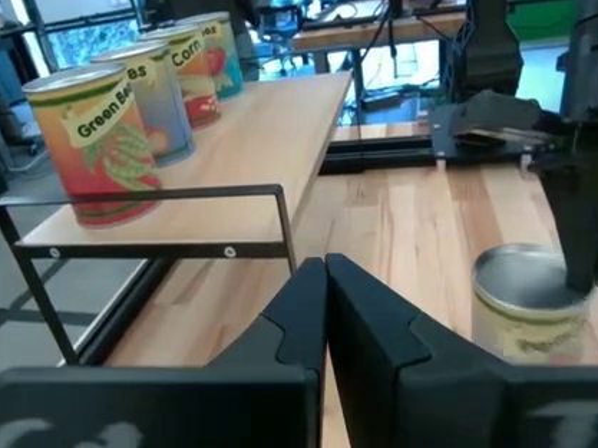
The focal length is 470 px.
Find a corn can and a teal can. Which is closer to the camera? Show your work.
Corn can: pixel (182, 36), depth: about 44.7 cm
Teal can: pixel (214, 23), depth: about 53.4 cm
Depths: 44.7 < 53.4
Answer: corn can
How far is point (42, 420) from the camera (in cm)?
3.6
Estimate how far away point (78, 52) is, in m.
4.631
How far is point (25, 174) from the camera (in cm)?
336.6
